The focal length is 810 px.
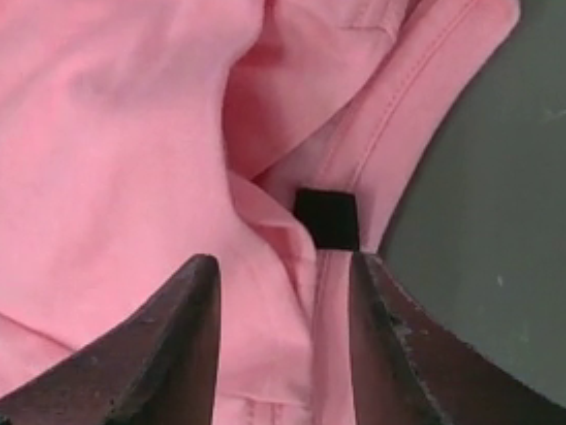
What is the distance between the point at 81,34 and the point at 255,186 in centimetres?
6.8

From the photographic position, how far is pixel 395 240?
0.698 feet

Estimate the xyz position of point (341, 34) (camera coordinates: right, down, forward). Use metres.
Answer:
(0.015, -0.045, 0.201)

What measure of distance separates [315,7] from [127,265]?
0.09 meters

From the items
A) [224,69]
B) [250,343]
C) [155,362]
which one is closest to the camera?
[155,362]

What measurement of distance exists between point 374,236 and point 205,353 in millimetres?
99

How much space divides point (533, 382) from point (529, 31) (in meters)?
0.09

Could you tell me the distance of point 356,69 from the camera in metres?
0.20

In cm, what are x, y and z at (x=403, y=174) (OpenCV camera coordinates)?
(3.1, -1.0, 20.9)

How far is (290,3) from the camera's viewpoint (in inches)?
8.01

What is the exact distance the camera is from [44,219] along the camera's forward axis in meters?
0.23

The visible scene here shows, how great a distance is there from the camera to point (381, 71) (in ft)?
0.68

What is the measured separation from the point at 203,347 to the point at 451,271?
10.4 cm

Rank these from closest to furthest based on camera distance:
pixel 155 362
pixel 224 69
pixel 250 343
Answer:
pixel 155 362 → pixel 224 69 → pixel 250 343

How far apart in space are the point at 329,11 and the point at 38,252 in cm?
10.6

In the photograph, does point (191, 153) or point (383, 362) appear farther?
point (191, 153)

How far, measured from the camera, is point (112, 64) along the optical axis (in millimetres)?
216

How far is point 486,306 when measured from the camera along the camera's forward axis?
207 millimetres

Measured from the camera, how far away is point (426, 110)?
8.10 inches

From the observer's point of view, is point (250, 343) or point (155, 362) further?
point (250, 343)

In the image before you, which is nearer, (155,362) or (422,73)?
(155,362)

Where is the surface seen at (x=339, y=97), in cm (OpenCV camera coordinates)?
(1.5, -2.9, 20.4)

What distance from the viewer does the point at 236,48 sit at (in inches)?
7.74
